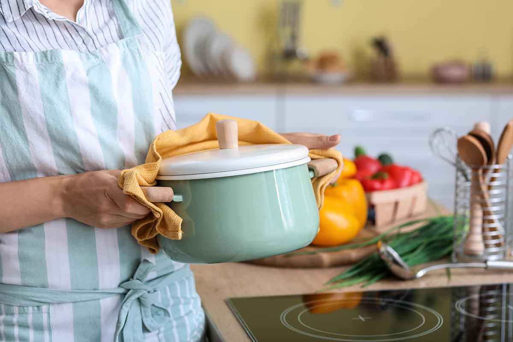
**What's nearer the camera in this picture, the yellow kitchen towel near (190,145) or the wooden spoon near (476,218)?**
The yellow kitchen towel.

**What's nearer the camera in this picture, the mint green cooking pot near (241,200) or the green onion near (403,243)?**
The mint green cooking pot.

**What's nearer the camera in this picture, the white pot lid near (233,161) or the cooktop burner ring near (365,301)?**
The white pot lid.

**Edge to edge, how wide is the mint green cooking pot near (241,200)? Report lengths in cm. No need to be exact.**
About 19 centimetres.

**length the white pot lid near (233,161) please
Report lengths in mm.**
About 200 millimetres.

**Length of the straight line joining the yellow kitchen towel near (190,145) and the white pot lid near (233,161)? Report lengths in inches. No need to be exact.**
About 7 inches.

